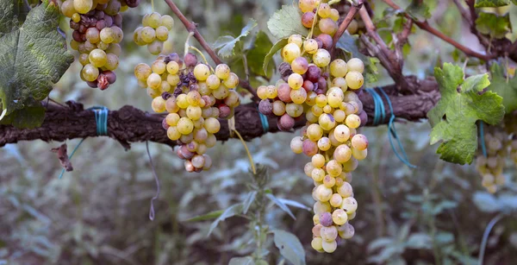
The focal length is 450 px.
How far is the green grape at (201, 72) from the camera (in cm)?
63.5
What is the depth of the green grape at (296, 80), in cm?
58.2
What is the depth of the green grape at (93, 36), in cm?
63.9
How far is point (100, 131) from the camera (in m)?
0.81
